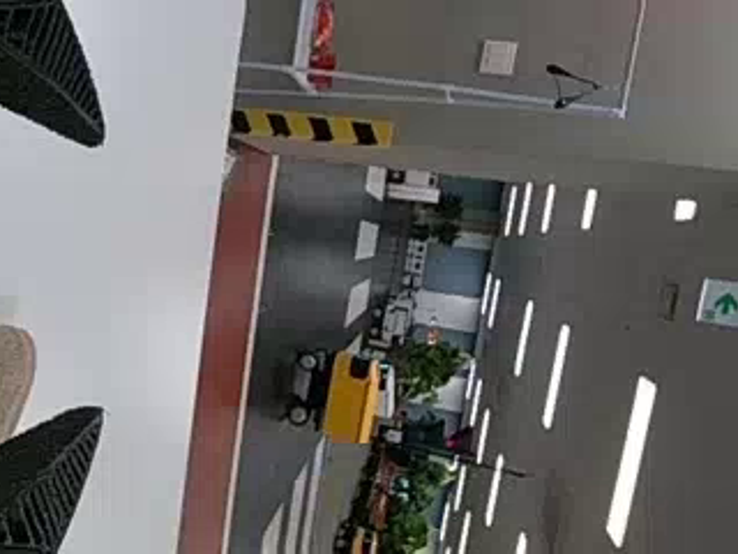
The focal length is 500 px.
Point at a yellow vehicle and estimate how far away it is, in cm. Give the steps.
Position in the image: (354, 386)
Opposite edges: (346, 440), (358, 358)
Apparent size = sqrt((358 - 346)**2 + (440 - 358)**2) = 83 px
Real size ~ 71.7 cm
Distance from the camera = focal length * real size / apparent size = 500 * 71.7 / 83 = 431.9 cm
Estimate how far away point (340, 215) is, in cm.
557.0
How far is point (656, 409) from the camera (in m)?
3.48
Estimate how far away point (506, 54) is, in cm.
188.9
